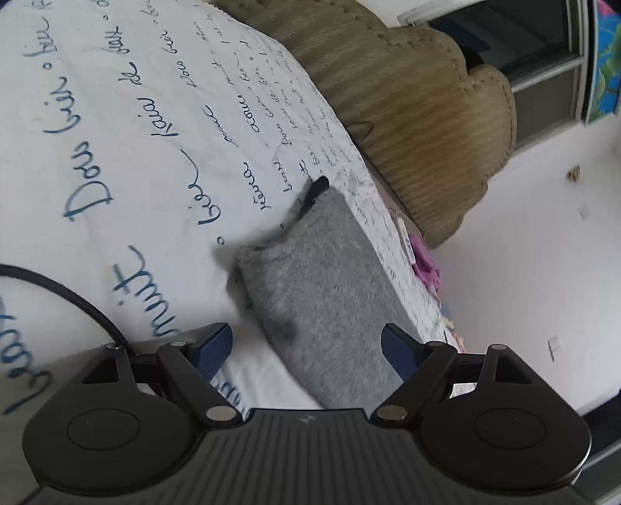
Input: Compute the norm of the vector from the white bedspread at (117,117) to the beige ribbed cushion at (408,97). I need it in cm.
Output: around 102.3 centimetres
Input: farther from camera: the spot at (228,338) or the pink cloth at (425,264)?
Output: the pink cloth at (425,264)
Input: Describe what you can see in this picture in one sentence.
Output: A gripper is held over a bed with a white sheet covered in blue handwriting-style words, with a folded piece of cloth lying on it, a padded scalloped headboard behind, and a white wall and windows beyond.
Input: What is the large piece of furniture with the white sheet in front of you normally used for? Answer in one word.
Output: Sleeping
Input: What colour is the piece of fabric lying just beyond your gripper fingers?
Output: The piece of fabric is grey.
